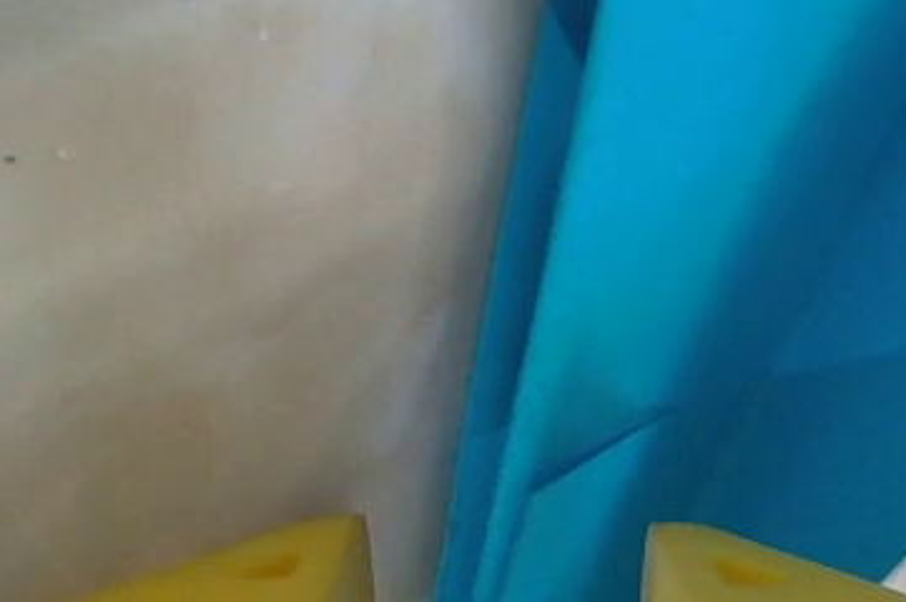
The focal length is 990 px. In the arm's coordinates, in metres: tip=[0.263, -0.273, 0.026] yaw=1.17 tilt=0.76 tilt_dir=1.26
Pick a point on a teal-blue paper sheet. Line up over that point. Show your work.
Teal-blue paper sheet: pixel (882, 111)
Where the gripper would land: (457, 530)
Gap right in the image ~ 0.055 m
Gap up in the image ~ 0.035 m
Image right, in the arm's axes = (cos(yaw), sin(yaw)) = (cos(1.17), sin(1.17)) = (0.390, 0.921)
Image up, in the arm's axes = (-sin(yaw), cos(yaw)) = (-0.921, 0.390)
Move = gap right * image right + gap up * image up = 0.055 * (0.390, 0.921) + 0.035 * (-0.921, 0.390) = (-0.011, 0.064) m
Target = tip + move = (0.263, -0.273) + (-0.011, 0.064) = (0.252, -0.209) m
Length of the move = sqrt((-0.011)**2 + 0.064**2) = 0.065 m
Lined up to begin with (within 0.02 m)? 0.065 >= 0.02, so no
